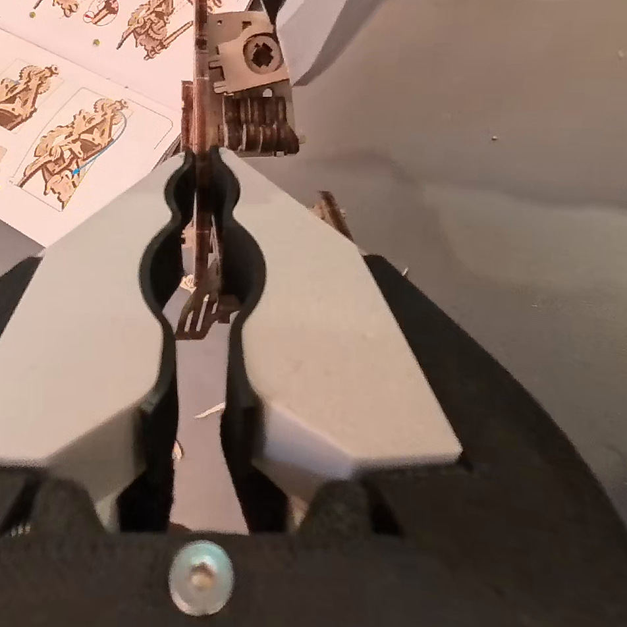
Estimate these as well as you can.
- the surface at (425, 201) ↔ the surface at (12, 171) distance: 0.186 m
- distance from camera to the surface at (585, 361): 0.223 m
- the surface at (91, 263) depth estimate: 0.087 m
